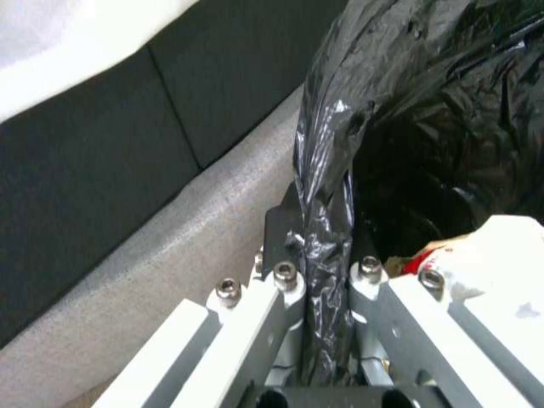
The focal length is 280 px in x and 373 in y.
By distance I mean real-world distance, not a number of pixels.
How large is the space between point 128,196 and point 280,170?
13.6 centimetres

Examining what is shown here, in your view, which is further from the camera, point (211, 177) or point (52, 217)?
point (211, 177)

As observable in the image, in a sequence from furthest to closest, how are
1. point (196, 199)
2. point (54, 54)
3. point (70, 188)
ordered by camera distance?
point (196, 199) → point (70, 188) → point (54, 54)

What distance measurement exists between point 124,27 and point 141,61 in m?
0.023

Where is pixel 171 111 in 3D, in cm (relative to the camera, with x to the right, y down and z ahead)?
(-7.2, -5.3, 19.9)

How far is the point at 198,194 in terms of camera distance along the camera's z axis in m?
0.241

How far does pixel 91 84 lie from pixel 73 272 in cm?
11.5

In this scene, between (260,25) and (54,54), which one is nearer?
(54,54)

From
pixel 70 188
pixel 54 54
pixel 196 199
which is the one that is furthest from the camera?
pixel 196 199

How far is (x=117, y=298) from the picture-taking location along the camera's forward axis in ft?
0.773

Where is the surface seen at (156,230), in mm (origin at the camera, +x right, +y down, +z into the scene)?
(-97, 15, 233)

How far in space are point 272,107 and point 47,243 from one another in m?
0.193

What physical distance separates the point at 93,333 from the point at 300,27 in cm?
27.5

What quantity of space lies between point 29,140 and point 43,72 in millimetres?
37

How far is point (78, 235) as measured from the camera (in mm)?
198

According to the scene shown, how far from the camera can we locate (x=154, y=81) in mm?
181

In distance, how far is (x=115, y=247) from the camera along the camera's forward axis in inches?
8.73

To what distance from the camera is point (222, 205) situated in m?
0.245

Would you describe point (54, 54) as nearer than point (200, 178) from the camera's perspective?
Yes

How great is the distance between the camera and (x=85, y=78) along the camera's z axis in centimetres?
15.3

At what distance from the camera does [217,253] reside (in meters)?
0.268

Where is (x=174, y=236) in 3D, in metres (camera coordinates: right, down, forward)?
(-0.082, 0.018, 0.234)

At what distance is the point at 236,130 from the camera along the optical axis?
24.3 centimetres
